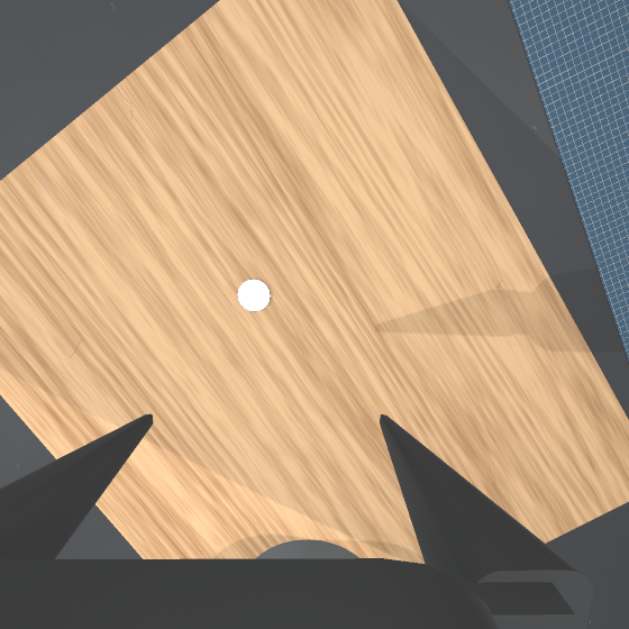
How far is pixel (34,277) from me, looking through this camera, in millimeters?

roughly 226 mm

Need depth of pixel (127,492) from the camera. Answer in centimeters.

roughly 25.4 cm

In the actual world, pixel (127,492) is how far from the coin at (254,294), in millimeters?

roughly 171 mm

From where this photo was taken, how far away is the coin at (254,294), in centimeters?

roughly 22.2 cm

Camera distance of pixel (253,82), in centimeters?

roughly 20.1 cm

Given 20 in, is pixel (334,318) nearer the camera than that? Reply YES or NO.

YES

